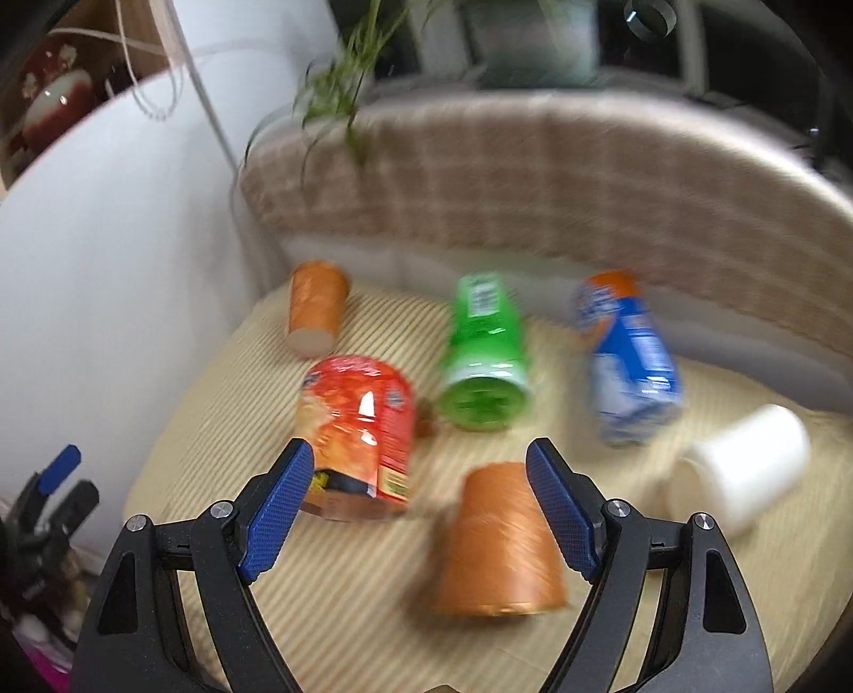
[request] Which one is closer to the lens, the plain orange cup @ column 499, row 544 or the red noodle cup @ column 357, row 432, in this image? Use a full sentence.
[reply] Out of the plain orange cup @ column 499, row 544 and the red noodle cup @ column 357, row 432, closest to the camera is the plain orange cup.
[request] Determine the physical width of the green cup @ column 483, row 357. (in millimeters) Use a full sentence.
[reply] A gripper closing on the green cup @ column 483, row 357 needs an opening of about 56 millimeters.
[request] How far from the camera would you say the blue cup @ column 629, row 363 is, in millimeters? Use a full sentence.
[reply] The blue cup @ column 629, row 363 appears at a camera distance of 172 millimeters.
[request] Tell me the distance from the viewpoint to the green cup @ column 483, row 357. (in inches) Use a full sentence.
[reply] The green cup @ column 483, row 357 lies at roughly 7.9 inches from the camera.
